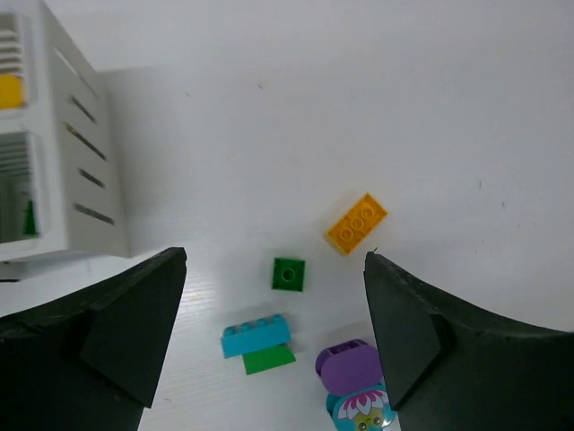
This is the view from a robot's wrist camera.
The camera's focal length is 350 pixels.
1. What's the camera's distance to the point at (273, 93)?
approx. 39.8 centimetres
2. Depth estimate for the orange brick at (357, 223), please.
approx. 36.6 centimetres
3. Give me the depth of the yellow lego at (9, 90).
approx. 28.8 centimetres
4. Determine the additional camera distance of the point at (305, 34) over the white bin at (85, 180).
approx. 13.7 centimetres
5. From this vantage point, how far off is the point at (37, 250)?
approx. 22.5 centimetres
